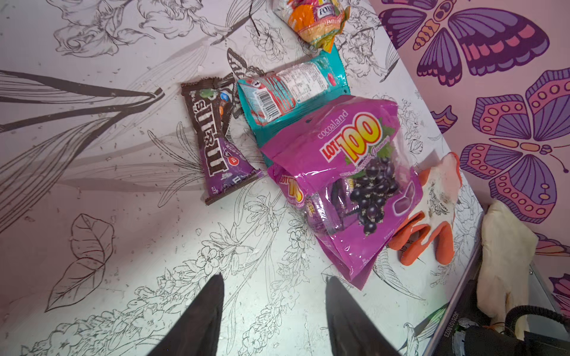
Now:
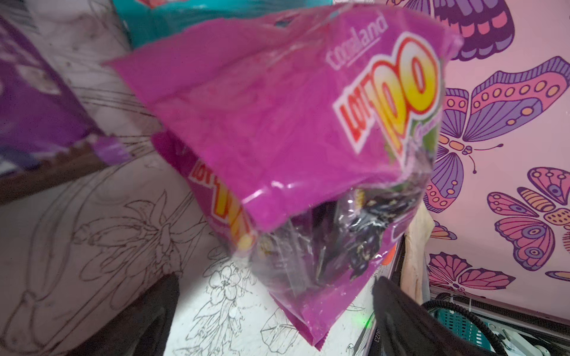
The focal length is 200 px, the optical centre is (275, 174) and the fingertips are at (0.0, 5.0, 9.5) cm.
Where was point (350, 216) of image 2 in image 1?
[348, 192]
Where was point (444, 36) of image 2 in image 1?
[380, 107]
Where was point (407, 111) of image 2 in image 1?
[365, 143]
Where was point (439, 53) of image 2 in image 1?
[377, 116]
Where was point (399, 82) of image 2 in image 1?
[358, 132]
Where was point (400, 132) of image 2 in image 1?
[359, 152]
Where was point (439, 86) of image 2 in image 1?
[381, 129]
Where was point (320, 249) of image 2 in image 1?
[338, 208]
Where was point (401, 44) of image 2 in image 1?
[356, 117]
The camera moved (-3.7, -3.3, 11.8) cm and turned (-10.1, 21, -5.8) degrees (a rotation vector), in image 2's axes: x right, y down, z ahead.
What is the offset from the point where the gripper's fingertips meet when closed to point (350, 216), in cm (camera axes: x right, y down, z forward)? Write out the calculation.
Same point in image 1: (348, 192)
Lens distortion: small
Without the rotation = (348, 192) rotated by (10.1, -21, 5.8) degrees = (271, 160)
Shift in x = 271 - 350 = -79 px
Pixels from centre = 271 - 275 = -4 px
Depth = (focal length * move right - pixels from centre * move ahead) / shift = (200 * (-3.7) - (-4) * 11.8) / (-79) = (-740 - (-47.2)) / (-79) = -692.8 / (-79) = 8.8 cm
Right of the camera = (x - centre x) * depth / focal length = (350 - 275) * 8.8 / 200 = 3.3 cm
Down from the camera = (y - centre y) * depth / focal length = (216 - 174) * 8.8 / 200 = 1.8 cm
Offset = (right, down, depth) - fingertips = (3.3, 1.8, 8.8) - (0.0, 5.0, 9.5) = (3.3, -3.2, -0.7) cm
Is that point where the fingertips would close? no
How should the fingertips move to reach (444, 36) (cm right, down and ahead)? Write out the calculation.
Same point in image 1: (380, 107)
Lens distortion: small
Without the rotation = (380, 107) rotated by (10.1, -21, 5.8) degrees = (310, 83)
Shift in x = 310 - 444 = -134 px
Pixels from centre = 310 - 275 = 35 px
Depth = (focal length * move right - pixels from centre * move ahead) / shift = (200 * (-3.7) - 35 * 11.8) / (-134) = (-740 - 413) / (-134) = -1153 / (-134) = 8.6 cm
Right of the camera ~ 7.3 cm
Down from the camera ~ -5.6 cm
Offset = (right, down, depth) - fingertips = (7.3, -5.6, 8.6) - (0.0, 5.0, 9.5) = (7.3, -10.6, -0.9) cm
Is that point where the fingertips would close? no
